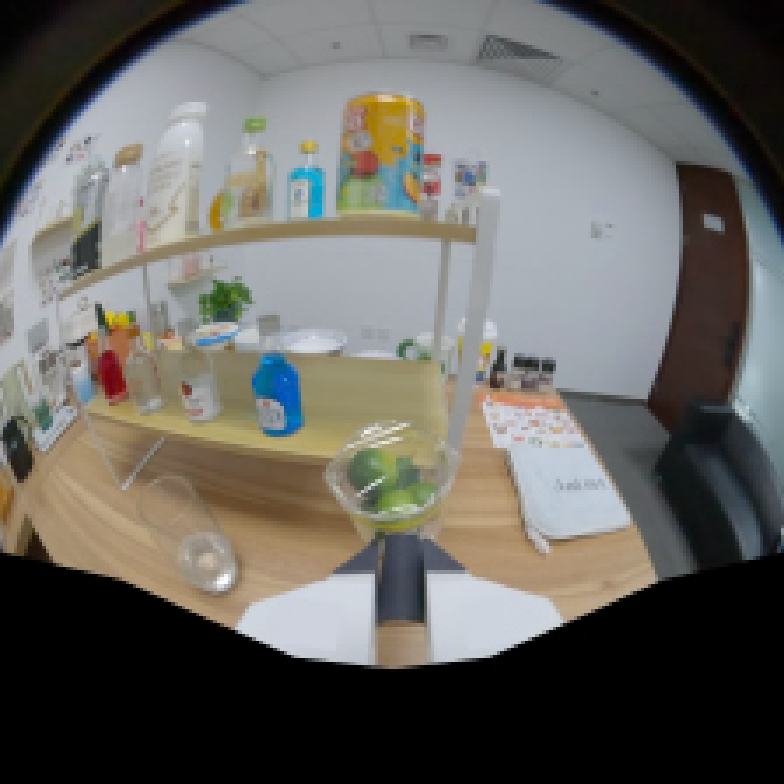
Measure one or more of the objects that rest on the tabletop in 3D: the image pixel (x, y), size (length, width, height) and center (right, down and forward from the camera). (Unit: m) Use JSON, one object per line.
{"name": "clear drinking glass", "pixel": [173, 509], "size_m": [0.071, 0.065, 0.136], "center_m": [-0.191, 0.151, 0.223]}

